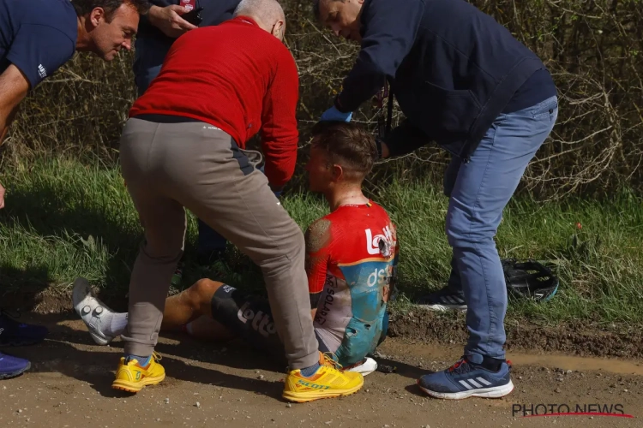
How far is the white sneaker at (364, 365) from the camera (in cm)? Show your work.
Edge pixels: (350, 371), (372, 358)
Physical size parallel to the image plane ~ 12.6 cm
Size in pixels = sqrt((372 - 350)**2 + (371 - 358)**2) = 26 px
Focal length ~ 1680 px
Depth = focal length * physical size / size in pixels = 1680 * 12.6 / 26 = 814.2 cm
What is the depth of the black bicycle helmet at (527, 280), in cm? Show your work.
Edge pixels: (505, 280), (558, 280)
Physical size parallel to the image plane ~ 30.2 cm
Size in pixels = 558 - 505 = 53 px
Depth = focal length * physical size / size in pixels = 1680 * 30.2 / 53 = 957.3 cm
